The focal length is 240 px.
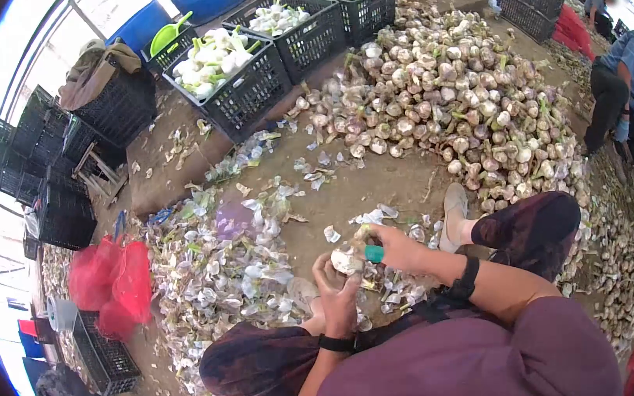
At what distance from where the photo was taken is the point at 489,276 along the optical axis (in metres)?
0.26

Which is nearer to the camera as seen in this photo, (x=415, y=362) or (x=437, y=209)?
(x=415, y=362)

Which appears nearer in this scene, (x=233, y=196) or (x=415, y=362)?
(x=415, y=362)

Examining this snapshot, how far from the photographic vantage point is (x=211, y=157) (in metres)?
0.87

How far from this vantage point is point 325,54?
80.6cm

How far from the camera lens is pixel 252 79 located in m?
0.66

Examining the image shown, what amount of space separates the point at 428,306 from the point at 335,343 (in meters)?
0.16

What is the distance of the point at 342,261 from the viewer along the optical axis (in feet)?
1.19

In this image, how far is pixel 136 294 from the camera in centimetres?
65.1

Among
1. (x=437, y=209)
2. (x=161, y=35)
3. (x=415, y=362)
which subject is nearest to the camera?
(x=415, y=362)

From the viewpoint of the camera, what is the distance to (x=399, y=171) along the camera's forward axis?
2.541ft

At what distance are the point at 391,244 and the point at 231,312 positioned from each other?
1.831 feet

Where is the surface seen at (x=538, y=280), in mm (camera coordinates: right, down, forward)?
(312, 121, 216)

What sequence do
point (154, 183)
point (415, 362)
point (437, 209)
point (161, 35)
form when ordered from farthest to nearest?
point (161, 35) → point (154, 183) → point (437, 209) → point (415, 362)

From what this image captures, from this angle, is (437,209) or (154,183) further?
(154,183)

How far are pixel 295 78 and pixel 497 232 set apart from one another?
80.2 centimetres

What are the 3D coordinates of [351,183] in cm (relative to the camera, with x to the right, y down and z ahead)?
(11.5, -4.8, 78.9)

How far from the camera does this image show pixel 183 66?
0.66 m

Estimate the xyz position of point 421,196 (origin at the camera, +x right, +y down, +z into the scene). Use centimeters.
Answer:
(34.0, -0.3, 73.3)

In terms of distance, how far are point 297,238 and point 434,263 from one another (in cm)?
52.0

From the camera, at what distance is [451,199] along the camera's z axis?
2.232 ft

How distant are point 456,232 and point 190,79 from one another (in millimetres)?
941

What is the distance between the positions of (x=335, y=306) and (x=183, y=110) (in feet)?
3.50
